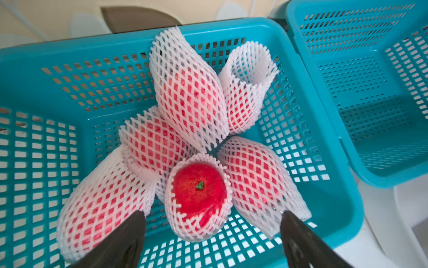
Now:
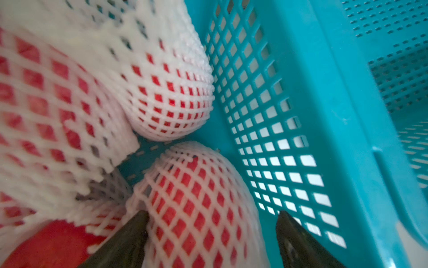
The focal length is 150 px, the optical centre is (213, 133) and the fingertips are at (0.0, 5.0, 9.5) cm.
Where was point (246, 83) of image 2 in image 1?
[271, 111]
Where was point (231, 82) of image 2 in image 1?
[262, 110]
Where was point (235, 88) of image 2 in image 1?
[264, 114]
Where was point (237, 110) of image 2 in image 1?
[265, 124]
